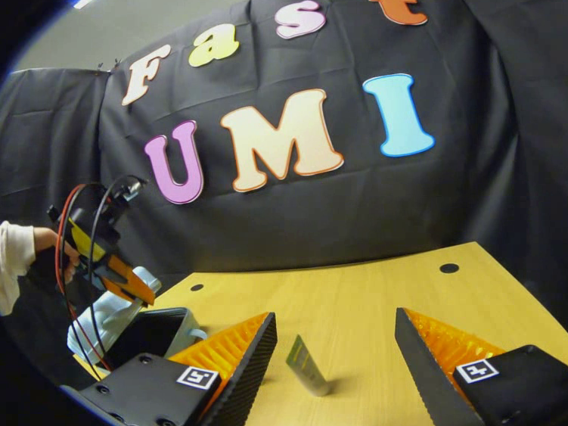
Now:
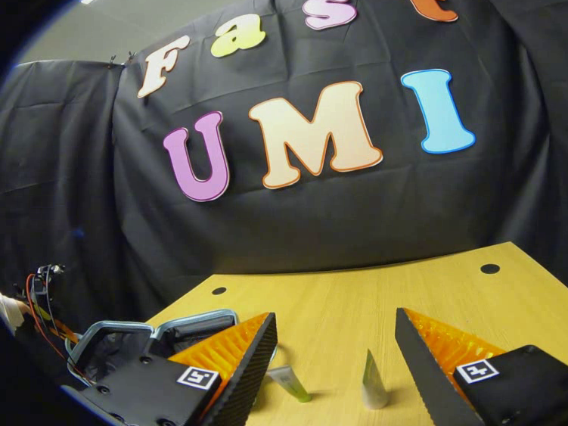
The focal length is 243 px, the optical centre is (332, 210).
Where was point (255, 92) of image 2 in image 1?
[227, 101]
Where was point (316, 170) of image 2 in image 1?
[281, 174]
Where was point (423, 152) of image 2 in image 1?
[383, 156]
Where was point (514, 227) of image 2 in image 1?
[480, 227]
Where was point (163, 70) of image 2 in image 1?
[146, 79]
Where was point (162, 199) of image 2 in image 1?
[145, 202]
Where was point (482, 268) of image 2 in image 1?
[442, 268]
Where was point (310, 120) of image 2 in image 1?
[276, 127]
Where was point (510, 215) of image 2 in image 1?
[476, 215]
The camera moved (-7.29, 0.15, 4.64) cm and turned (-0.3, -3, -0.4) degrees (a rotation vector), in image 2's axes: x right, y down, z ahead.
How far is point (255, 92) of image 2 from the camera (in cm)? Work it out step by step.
In image 1: (227, 101)
Lens distortion: too large to triangulate
Depth by eye ≈ 68.0 cm
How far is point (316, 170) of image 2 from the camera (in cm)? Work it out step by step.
In image 1: (281, 174)
Lens distortion: too large to triangulate
Depth by eye ≈ 69.4 cm
